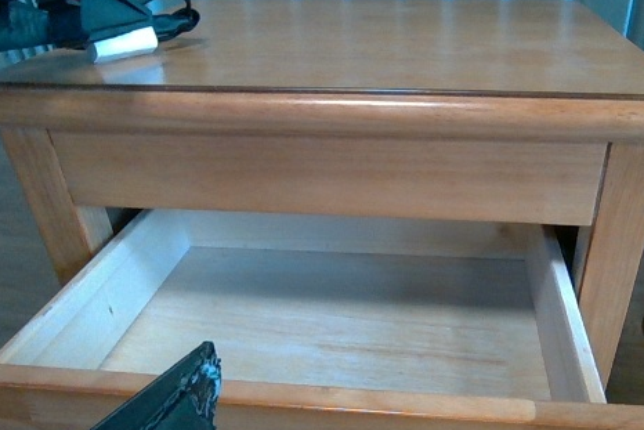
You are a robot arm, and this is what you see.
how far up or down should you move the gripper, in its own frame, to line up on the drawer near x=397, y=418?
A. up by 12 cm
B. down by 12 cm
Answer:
B
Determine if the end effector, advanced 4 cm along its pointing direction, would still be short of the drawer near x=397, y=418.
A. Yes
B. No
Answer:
A
